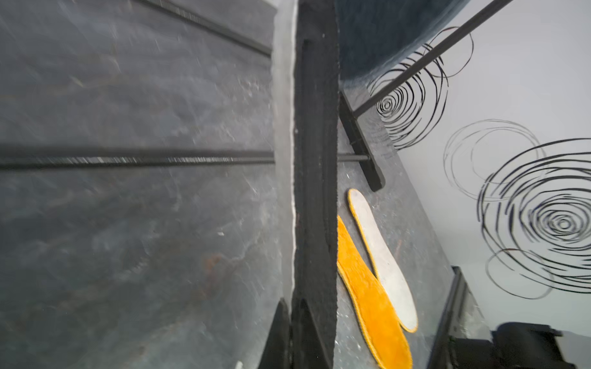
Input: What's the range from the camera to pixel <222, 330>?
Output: 177 mm
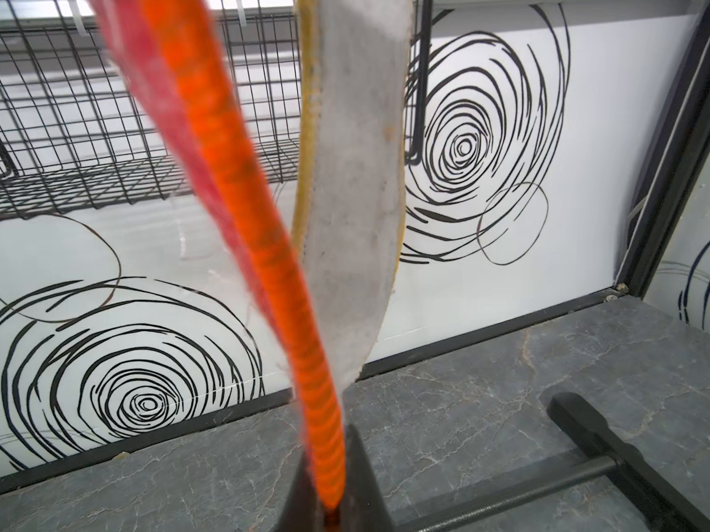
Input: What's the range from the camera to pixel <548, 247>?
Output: 493 mm
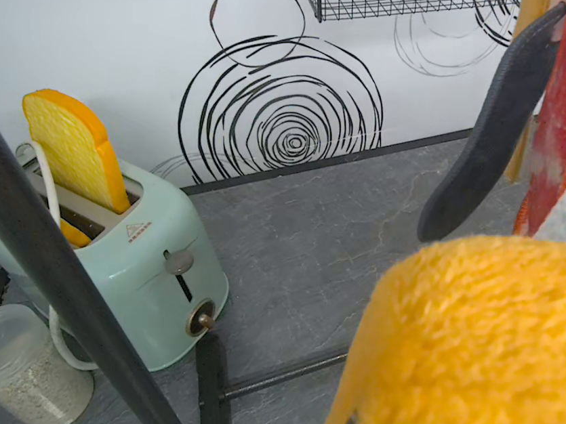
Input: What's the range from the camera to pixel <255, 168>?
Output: 762 mm
